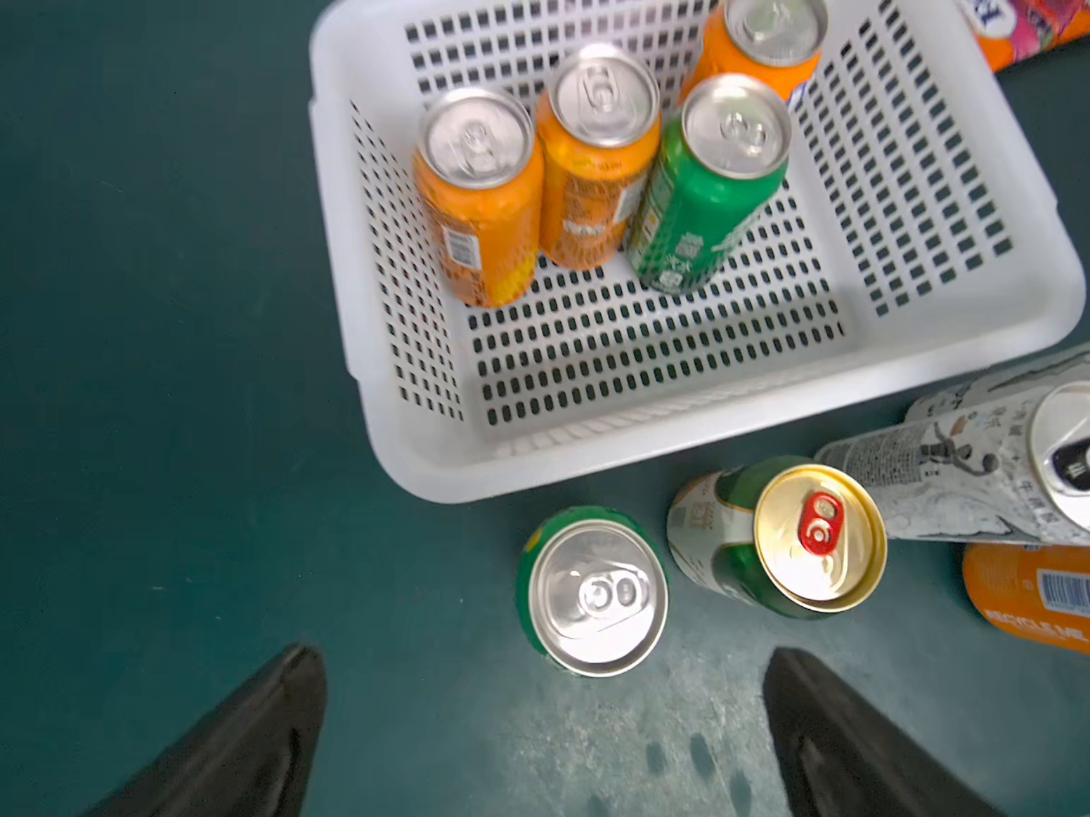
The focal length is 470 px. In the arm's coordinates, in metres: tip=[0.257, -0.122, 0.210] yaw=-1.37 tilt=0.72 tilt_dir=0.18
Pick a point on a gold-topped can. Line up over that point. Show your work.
Gold-topped can: at (820, 537)
Going straight down, the gripper lands at: (540, 607)
Offset right in the picture ≈ 0.113 m
Offset up in the picture ≈ 0.025 m
Picture right, in the arm's axes = (cos(yaw), sin(yaw)) = (cos(-1.37), sin(-1.37)) = (0.199, -0.980)
Picture up, in the arm's axes = (-sin(yaw), cos(yaw)) = (0.980, 0.199)
Move = offset right * picture right + offset up * picture up = 0.113 * (0.199, -0.980) + 0.025 * (0.980, 0.199) = (0.047, -0.106) m
Goal = tip + move = (0.257, -0.122) + (0.047, -0.106) = (0.304, -0.228) m
Distance to move = sqrt(0.047^2 + (-0.106)^2) = 0.116 m
Already lined up (within 0.02 m)? 0.116 >= 0.02, so no
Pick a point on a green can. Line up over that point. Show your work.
Green can: at (598, 594)
Going straight down, the gripper lands at: (540, 607)
Offset right in the picture ≈ 0.023 m
Offset up in the picture ≈ 0.004 m
Picture right, in the arm's axes = (cos(yaw), sin(yaw)) = (cos(-1.37), sin(-1.37)) = (0.199, -0.980)
Picture up, in the arm's axes = (-sin(yaw), cos(yaw)) = (0.980, 0.199)
Move = offset right * picture right + offset up * picture up = 0.023 * (0.199, -0.980) + 0.004 * (0.980, 0.199) = (0.008, -0.022) m
Goal = tip + move = (0.257, -0.122) + (0.008, -0.022) = (0.265, -0.144) m
Distance to move = sqrt(0.008^2 + (-0.022)^2) = 0.023 m
Already lined up (within 0.02 m)? 0.023 >= 0.02, so no
